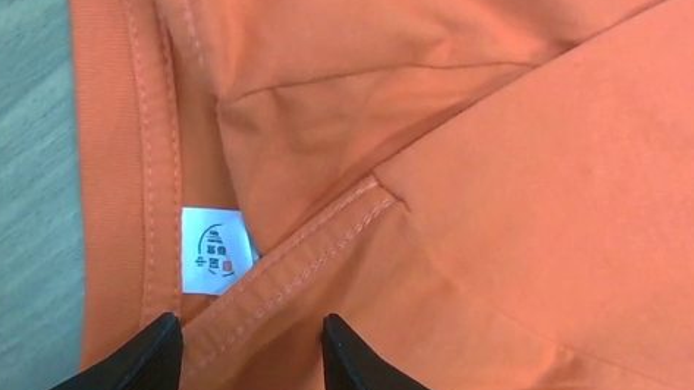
Is it true that advancing the gripper 70 millimetres would make its fingertips undershoot the cloth at column 459, row 107?
(a) No
(b) Yes
a
To get to the cloth at column 459, row 107, must the small white label at column 217, row 254 move right or left in the picture?
(a) right
(b) left
a
To place the cloth at column 459, row 107 at the small white label at column 217, row 254, would a person move it down or up in the picture?
(a) down
(b) up
a
